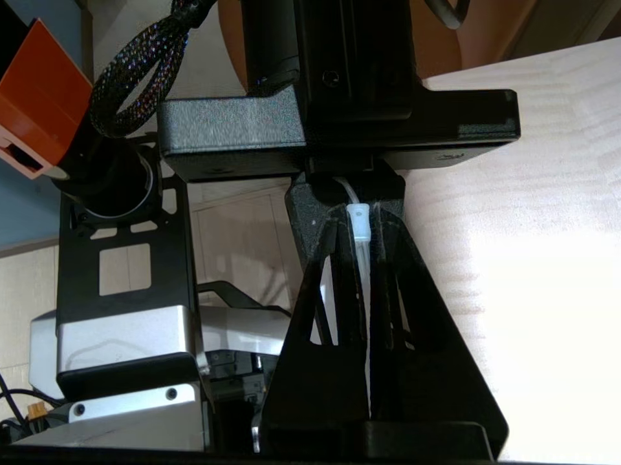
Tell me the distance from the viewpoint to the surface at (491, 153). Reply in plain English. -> The surface at (491, 153) sits about 0.291 m away.
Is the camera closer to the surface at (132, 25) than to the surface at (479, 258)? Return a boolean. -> False
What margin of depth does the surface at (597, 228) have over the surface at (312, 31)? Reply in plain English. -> By about 0.145 m.
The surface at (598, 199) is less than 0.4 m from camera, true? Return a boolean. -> True
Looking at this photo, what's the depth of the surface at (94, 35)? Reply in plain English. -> 1.481 m, roughly.
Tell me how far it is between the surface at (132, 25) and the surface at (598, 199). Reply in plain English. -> I get 1.611 m.
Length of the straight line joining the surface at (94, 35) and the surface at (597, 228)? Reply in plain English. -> Roughly 1.694 m in a straight line.
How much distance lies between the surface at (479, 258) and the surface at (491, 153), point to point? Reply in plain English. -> approx 0.079 m
